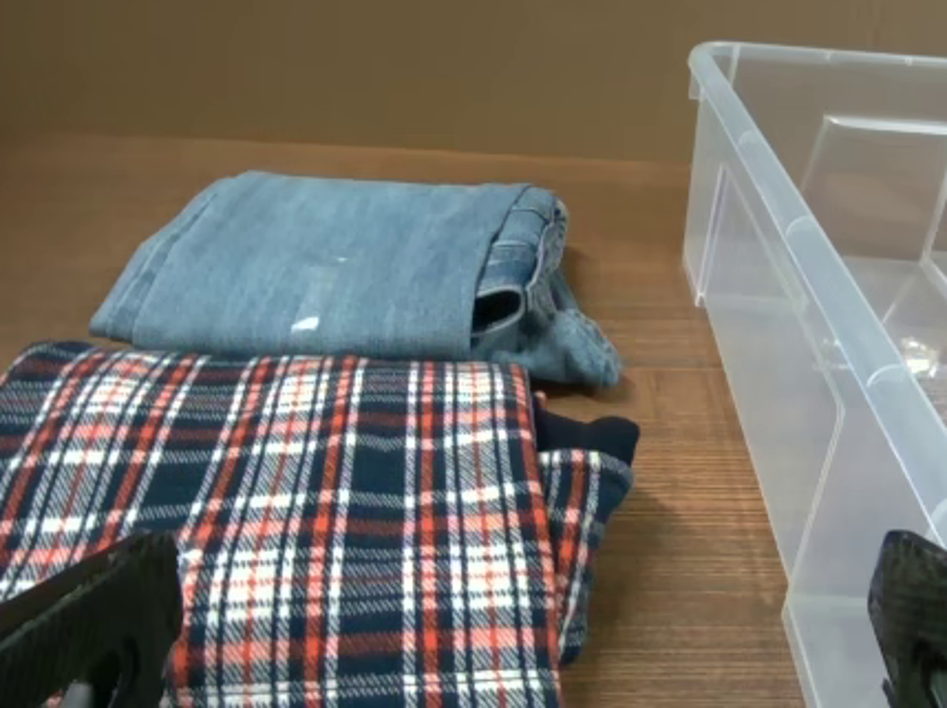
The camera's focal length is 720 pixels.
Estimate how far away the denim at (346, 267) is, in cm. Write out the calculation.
Physical span ≈ 22.8 cm
Edge pixels: (137, 250), (566, 286)
Apparent span = sqrt((566 - 137)^2 + (286 - 250)^2) = 431 px
Distance from the camera = focal length * physical span / apparent span = 720 * 22.8 / 431 = 38.1 cm
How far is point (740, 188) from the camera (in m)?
0.32
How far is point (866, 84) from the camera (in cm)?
44.0
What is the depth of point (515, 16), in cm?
55.1
